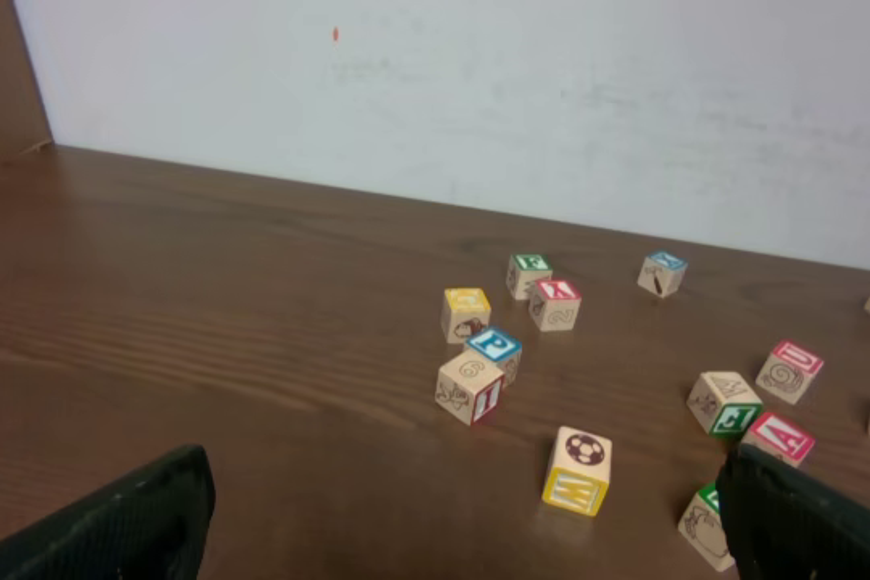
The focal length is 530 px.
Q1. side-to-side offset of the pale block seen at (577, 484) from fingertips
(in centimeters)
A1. Right 6.1 cm

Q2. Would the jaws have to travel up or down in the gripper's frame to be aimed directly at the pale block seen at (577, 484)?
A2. Down

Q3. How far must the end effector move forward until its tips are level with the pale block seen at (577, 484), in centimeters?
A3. 12.9 cm

